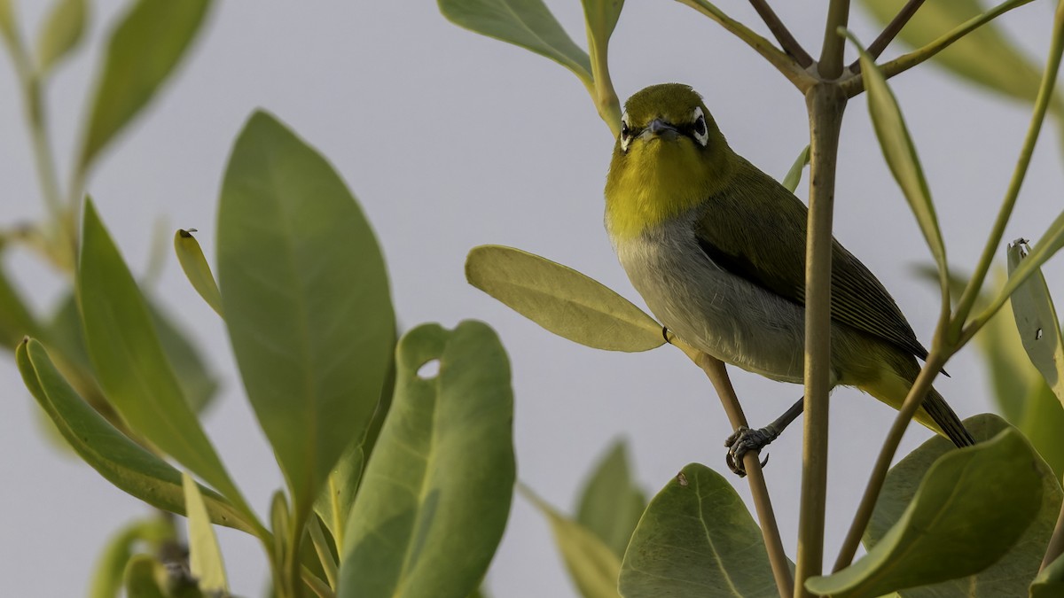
[request] How far back from the lens is point <596, 10>?
[reply] 24.9cm
[request] How far back from the lens is the bird at <745, 265>?
[reply] 36.4cm
[request] How far back from the lens is point <871, 360>?
[reply] 36.2cm
[request] How far back from the lens is point <262, 296>?
[reply] 20.6cm
[request] How far back from the lens is point <159, 403>?
[reply] 21.2cm
[request] If you measured straight from the bird at <745, 265> to point <262, 296> with a ruler, what would you get?
[reply] 17.5cm
[request] How distant is point <159, 403> from point <871, 360>?
[reply] 18.8cm
